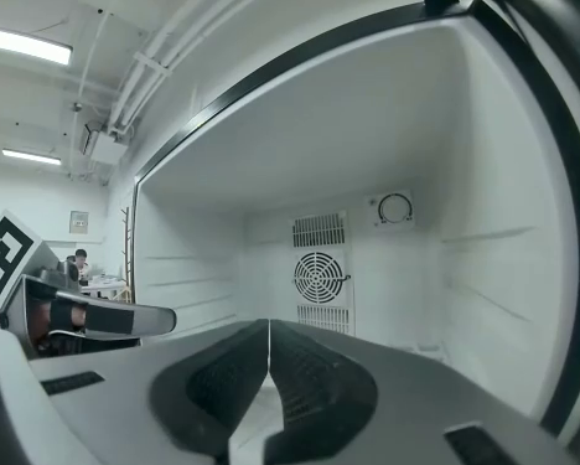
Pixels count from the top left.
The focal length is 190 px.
Which one is closer to the lens, the dial at (393, 208) or the round fan grille at (320, 277), in this image?
The dial is closest.
Tell me how far into the scene the point at (144, 155) sits, measured from the camera.
Close to 185.3 centimetres.
Please report the distance between the lens and the point at (288, 227).
Looks like 32.8 centimetres.
Find the distance between the point at (139, 160) and the camera.
193.5 centimetres, roughly.
From the camera, how far is the point at (145, 311)?
Estimated at 12.0 centimetres.
Check whether the distance from the camera to the point at (201, 211) is below 10 centimetres. Return a boolean.
false
